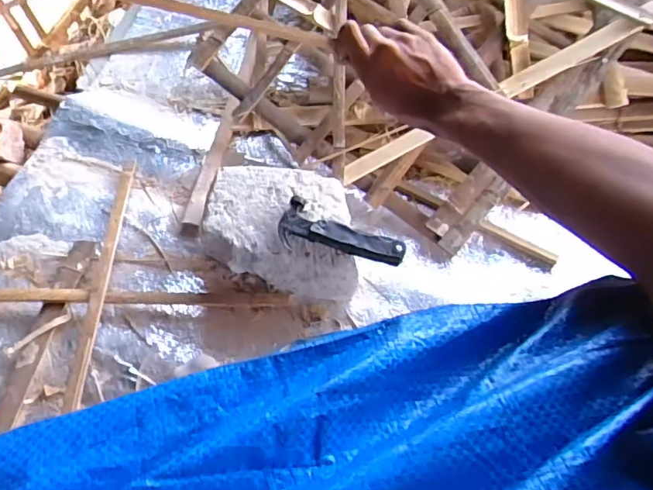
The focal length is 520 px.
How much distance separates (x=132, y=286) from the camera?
0.710 meters

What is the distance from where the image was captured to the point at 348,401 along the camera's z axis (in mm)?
263

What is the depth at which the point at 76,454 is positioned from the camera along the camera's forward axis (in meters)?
0.244

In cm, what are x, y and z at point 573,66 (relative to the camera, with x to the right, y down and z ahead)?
(34.2, -24.9, 73.8)

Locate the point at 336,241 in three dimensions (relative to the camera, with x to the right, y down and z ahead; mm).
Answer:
(11, -4, 627)

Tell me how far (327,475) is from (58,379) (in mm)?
526

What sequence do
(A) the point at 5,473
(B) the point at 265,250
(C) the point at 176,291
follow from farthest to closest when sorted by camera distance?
(C) the point at 176,291 > (B) the point at 265,250 > (A) the point at 5,473

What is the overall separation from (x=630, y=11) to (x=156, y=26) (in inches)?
31.82

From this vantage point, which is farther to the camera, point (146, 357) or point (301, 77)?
point (301, 77)

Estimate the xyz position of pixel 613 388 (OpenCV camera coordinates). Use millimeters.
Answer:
(137, 68, 261)

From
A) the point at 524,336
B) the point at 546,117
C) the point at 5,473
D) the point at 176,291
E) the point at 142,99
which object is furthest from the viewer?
the point at 142,99

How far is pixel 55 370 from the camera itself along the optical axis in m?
0.643

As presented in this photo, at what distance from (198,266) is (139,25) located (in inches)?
22.62

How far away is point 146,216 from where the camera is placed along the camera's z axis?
2.491ft

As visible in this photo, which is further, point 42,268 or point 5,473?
point 42,268

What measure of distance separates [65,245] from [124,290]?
0.417 ft

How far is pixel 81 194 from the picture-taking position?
2.534ft

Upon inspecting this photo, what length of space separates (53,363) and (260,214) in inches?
12.89

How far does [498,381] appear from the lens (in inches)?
10.94

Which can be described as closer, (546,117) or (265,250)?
(546,117)

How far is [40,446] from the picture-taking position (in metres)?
0.244

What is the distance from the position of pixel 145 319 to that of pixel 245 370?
0.444 m

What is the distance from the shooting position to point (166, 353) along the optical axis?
0.658 meters
